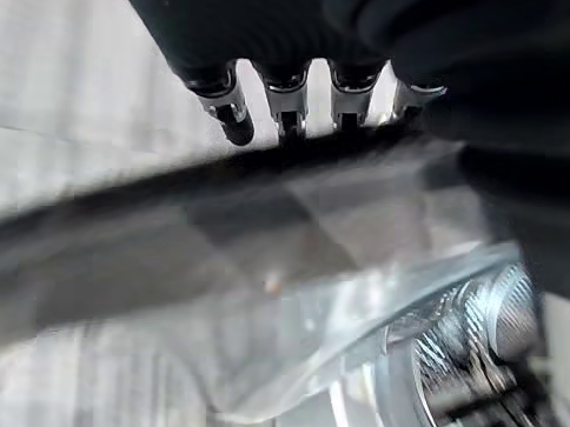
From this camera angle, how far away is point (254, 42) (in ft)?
0.28

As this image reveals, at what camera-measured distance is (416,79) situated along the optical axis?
7.2cm

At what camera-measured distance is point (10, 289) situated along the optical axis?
14.7cm

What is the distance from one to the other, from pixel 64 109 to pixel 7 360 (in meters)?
0.36

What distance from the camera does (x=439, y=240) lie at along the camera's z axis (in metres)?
0.13

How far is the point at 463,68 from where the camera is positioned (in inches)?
2.46

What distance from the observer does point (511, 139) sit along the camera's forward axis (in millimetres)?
62

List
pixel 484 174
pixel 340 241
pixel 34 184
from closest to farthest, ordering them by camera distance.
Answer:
pixel 484 174 < pixel 340 241 < pixel 34 184

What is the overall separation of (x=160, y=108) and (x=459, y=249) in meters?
0.66

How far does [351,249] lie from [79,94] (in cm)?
62.7

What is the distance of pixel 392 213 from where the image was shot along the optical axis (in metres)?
0.13

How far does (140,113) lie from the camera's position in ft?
2.18

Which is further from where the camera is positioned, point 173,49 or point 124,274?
point 124,274

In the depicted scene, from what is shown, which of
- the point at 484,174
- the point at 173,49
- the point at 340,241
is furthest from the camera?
the point at 340,241

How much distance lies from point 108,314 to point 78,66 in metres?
0.61

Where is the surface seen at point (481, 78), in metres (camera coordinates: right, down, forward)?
(0.035, -0.024, 0.061)

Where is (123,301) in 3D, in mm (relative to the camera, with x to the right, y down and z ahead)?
(-57, 31, 139)

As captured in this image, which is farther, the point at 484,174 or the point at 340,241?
the point at 340,241

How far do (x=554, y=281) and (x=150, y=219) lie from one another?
4.94 inches

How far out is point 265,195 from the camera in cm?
13.7

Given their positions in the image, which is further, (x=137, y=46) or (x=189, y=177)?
(x=137, y=46)

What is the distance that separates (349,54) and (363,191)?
56 millimetres

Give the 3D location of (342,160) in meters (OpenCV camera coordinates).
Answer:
(0.022, -0.020, 0.138)
